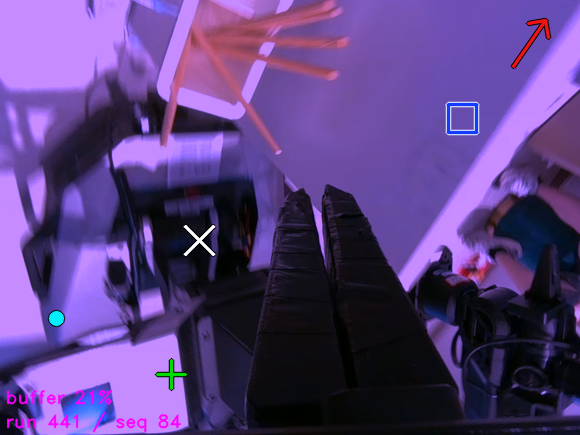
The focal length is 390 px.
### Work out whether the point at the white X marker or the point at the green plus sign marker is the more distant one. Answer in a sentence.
The point at the white X marker is deeper.

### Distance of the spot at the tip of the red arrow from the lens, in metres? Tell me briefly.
About 0.192 meters.

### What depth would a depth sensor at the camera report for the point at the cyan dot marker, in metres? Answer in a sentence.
Its depth is about 0.789 meters.

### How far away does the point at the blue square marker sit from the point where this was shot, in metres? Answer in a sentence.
It's about 0.223 meters away.

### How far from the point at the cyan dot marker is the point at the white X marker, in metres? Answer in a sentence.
I'd say 0.328 meters.

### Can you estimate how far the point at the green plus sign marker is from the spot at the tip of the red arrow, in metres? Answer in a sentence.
It comes to 0.487 meters.

